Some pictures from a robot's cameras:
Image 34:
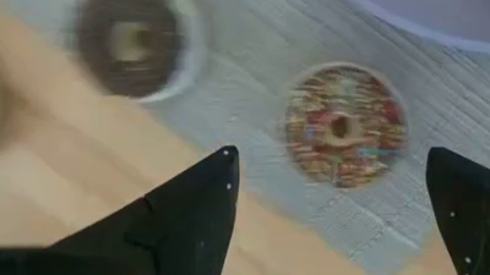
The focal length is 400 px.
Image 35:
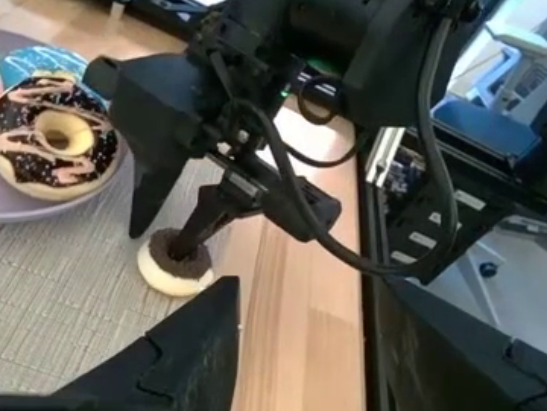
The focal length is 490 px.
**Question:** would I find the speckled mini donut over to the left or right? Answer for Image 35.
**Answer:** left

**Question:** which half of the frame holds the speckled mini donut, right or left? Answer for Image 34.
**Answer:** right

